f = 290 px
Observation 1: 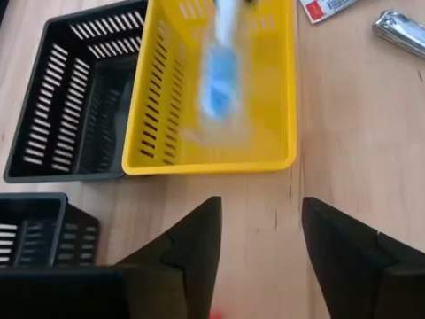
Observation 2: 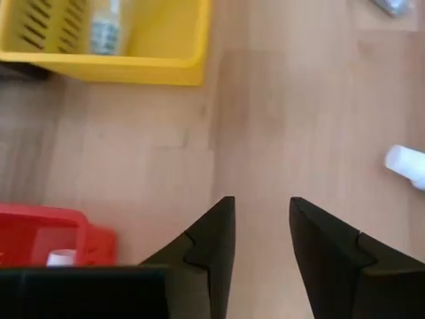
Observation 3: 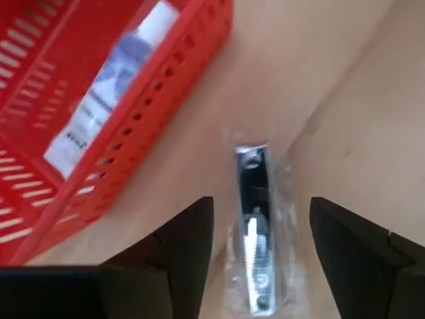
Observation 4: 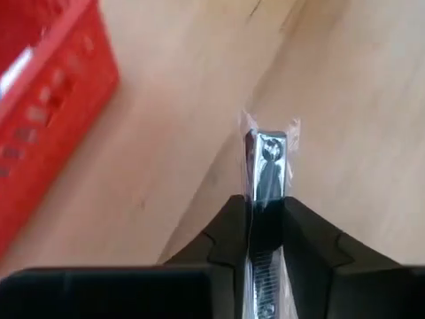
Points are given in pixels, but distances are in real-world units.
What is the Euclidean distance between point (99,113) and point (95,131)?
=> 0.9 cm
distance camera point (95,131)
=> 14.1 cm
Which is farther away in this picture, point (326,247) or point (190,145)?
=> Point (190,145)
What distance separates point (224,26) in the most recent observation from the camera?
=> 14.7 cm
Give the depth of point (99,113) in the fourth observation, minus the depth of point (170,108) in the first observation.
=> -9.8 cm
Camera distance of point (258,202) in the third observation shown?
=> 13.1 cm
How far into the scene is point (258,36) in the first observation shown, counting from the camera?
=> 25.5 cm
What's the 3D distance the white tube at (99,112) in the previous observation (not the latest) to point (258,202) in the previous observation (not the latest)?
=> 8.9 cm
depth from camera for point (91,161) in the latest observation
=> 13.9 cm
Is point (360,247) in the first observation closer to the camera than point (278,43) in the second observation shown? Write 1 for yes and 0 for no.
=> 1
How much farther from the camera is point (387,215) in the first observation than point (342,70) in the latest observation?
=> 4.0 cm
